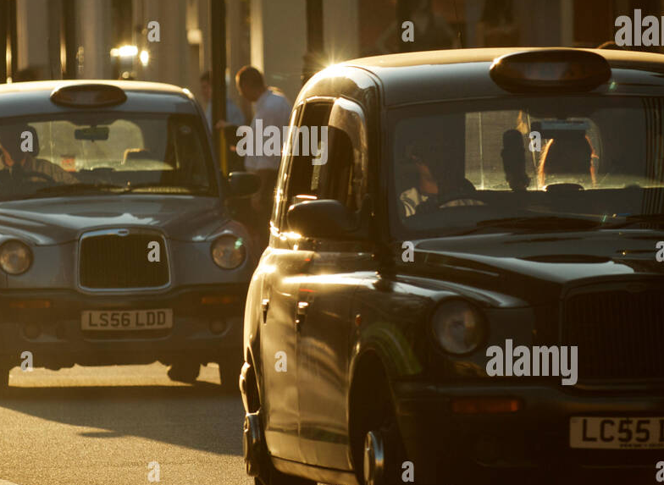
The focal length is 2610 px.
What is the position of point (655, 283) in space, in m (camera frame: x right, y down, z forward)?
(1.03, 0.13, 8.30)

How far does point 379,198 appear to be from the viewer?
9082mm

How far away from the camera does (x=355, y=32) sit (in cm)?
2999

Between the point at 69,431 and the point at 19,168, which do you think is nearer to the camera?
the point at 69,431

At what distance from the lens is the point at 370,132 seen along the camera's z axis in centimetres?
929

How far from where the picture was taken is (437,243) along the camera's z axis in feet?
28.8

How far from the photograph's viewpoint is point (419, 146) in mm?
9174

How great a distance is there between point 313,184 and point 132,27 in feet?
89.4

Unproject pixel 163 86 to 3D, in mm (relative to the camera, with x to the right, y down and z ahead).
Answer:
(-1147, -1058, 17712)

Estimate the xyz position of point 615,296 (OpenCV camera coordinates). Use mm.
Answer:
(894, 171, 8275)

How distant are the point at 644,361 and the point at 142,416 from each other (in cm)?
714

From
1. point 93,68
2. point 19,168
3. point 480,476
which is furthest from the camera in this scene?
point 93,68

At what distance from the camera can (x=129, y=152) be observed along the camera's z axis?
17203 mm

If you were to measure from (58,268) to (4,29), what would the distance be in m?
10.5

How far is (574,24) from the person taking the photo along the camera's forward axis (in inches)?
1205

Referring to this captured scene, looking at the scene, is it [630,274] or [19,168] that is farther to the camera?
[19,168]

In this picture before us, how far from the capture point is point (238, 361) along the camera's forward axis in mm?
16576

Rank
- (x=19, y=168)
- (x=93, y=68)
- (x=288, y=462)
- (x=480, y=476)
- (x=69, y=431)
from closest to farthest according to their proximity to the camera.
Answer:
(x=480, y=476) < (x=288, y=462) < (x=69, y=431) < (x=19, y=168) < (x=93, y=68)

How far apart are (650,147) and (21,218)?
7820 millimetres

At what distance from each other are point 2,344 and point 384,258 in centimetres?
749

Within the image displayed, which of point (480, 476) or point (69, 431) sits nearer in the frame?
point (480, 476)

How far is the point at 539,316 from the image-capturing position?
8.25m

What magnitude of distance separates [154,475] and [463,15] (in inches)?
736
